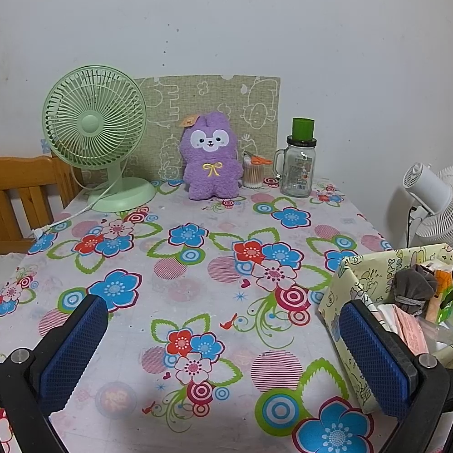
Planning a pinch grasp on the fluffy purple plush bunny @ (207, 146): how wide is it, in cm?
12.1 centimeters
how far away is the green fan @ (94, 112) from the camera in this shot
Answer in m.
0.452 meters
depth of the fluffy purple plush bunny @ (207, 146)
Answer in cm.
63.1 centimeters
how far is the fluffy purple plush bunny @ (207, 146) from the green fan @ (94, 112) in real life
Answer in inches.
10.7 inches
